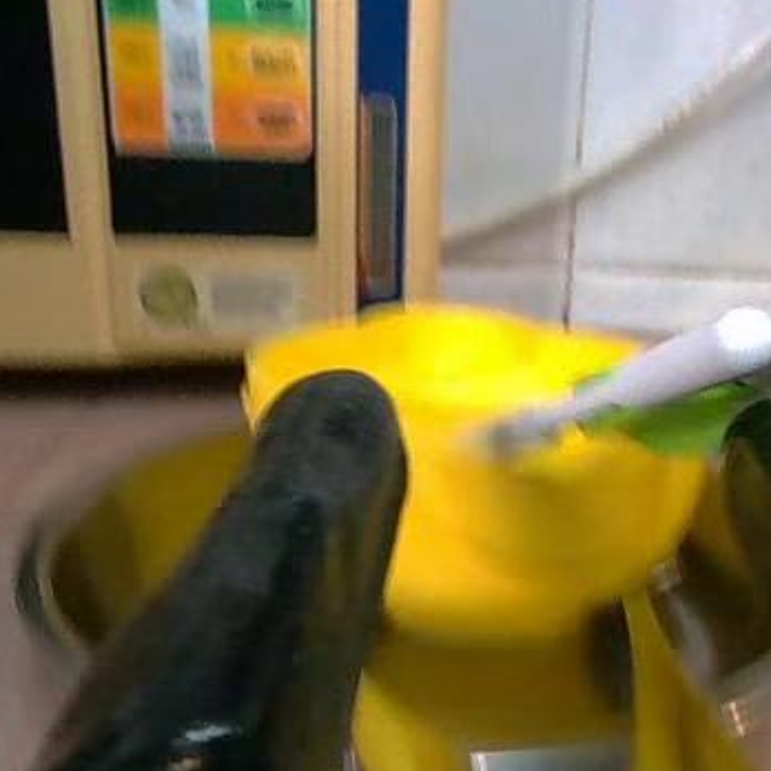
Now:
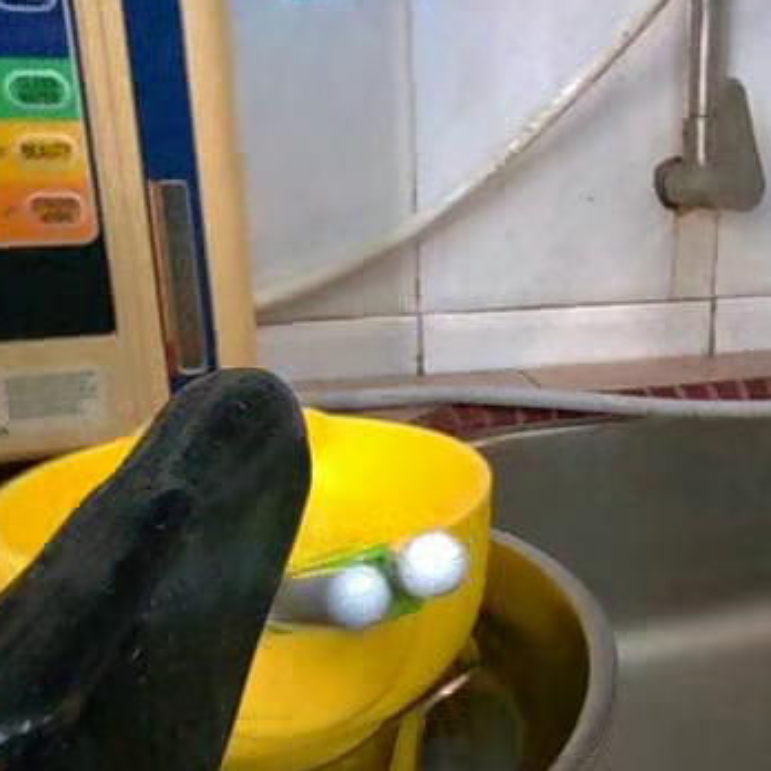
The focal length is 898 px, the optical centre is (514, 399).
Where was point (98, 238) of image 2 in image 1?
[310, 152]
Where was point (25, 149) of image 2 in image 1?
[256, 60]
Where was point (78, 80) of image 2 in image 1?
[311, 1]
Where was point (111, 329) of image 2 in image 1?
[312, 239]
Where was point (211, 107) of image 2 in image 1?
[425, 32]
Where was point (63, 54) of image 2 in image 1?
out of view
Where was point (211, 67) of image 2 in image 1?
out of view
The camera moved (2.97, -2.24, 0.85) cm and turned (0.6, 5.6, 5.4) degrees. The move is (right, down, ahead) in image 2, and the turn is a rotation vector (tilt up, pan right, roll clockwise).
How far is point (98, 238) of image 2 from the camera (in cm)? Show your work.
In image 1: (310, 152)
Lens distortion: small
Without the rotation = (310, 152) rotated by (-0.6, -5.6, -5.4) degrees = (193, 180)
Shift in x = 193 - 98 = 95 px
Pixels from centre = 193 - 514 = -321 px
Depth = (focal length * move right - pixels from centre * move ahead) / shift = (898 * 2.97 - (-321) * 0.85) / 95 = (2667.06 - (-272.85)) / 95 = 2939.91 / 95 = 30.9 cm
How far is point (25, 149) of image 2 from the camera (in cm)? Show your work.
In image 1: (256, 60)
Lens distortion: small
Without the rotation = (256, 60) rotated by (-0.6, -5.6, -5.4) degrees = (127, 90)
Shift in x = 127 - 25 = 102 px
Pixels from centre = 127 - 514 = -387 px
Depth = (focal length * move right - pixels from centre * move ahead) / shift = (898 * 2.97 - (-387) * 0.85) / 102 = (2667.06 - (-328.95)) / 102 = 2996.01 / 102 = 29.4 cm
